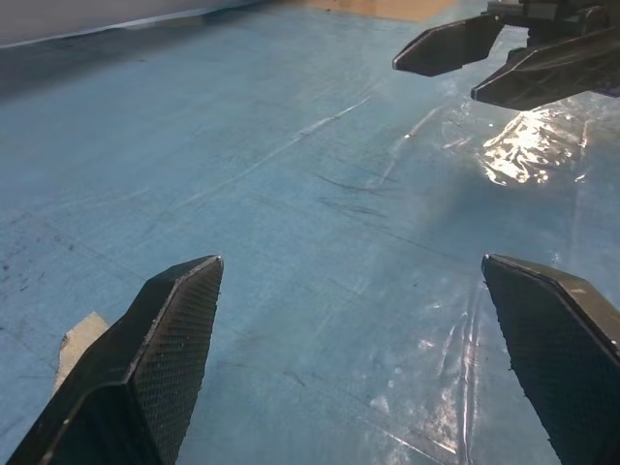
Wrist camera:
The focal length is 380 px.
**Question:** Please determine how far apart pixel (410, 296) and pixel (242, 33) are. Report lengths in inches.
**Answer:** Just about 17.9 in.

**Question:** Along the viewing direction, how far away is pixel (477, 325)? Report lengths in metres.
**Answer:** Maybe 0.149 m.

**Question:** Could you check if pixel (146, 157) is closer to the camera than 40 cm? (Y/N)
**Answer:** Y

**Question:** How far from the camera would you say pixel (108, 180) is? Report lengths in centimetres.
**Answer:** About 22.2 cm.

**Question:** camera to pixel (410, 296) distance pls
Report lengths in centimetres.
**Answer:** 15.9 cm.

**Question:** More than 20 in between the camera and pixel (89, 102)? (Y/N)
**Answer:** N

